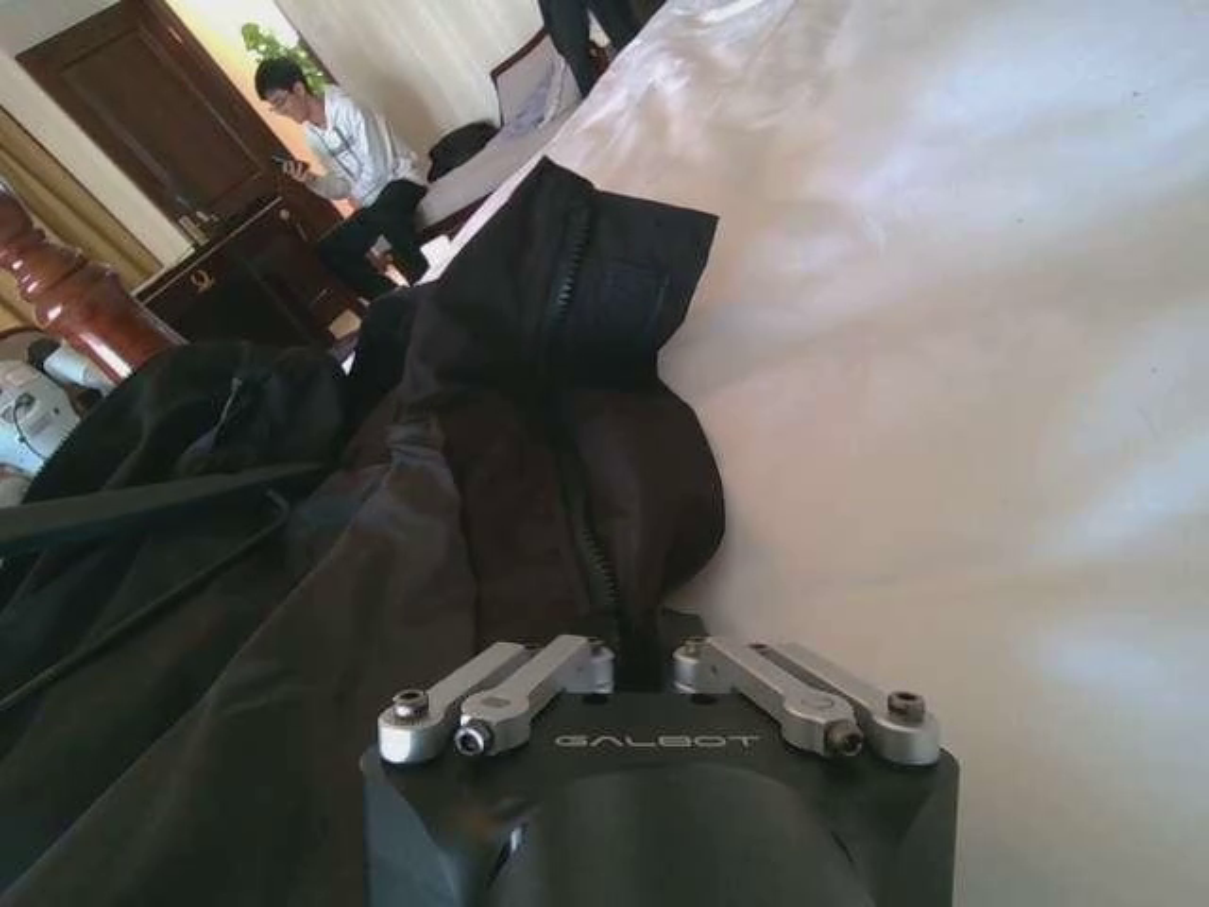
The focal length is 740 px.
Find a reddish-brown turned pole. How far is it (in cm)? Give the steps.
Position in the image: (78, 297)
Endpoints: (42, 325), (91, 263)
Span in pixels = sqrt((91 - 42)^2 + (325 - 263)^2) = 79 px
True span: about 7.9 cm
Depth = focal length * true span / span in pixels = 740 * 7.9 / 79 = 74.0 cm
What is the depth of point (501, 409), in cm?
34.3
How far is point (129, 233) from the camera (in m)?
4.618
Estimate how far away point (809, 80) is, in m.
0.548
